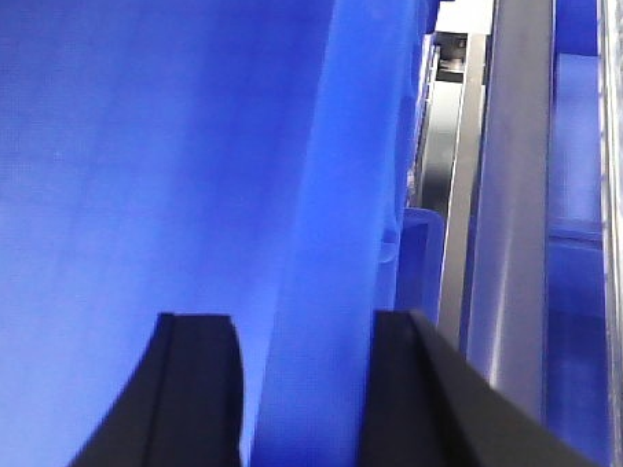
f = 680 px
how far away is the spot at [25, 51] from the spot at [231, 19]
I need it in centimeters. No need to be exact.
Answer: 10 centimetres
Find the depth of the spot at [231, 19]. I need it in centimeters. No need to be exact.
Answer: 32 centimetres
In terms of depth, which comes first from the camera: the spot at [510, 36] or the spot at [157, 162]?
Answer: the spot at [157, 162]
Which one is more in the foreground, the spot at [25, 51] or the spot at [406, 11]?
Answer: the spot at [406, 11]
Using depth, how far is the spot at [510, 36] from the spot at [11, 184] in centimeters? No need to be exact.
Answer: 29 centimetres
